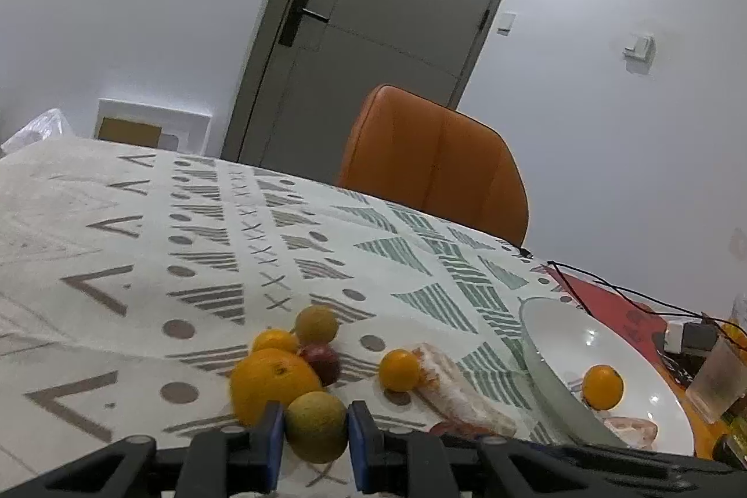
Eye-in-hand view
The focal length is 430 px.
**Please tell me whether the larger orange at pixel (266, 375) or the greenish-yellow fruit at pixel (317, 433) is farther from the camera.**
The larger orange

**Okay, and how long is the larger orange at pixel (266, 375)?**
0.037 meters

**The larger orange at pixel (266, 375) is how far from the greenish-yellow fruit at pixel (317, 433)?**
0.058 meters

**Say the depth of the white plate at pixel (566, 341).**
0.366 meters

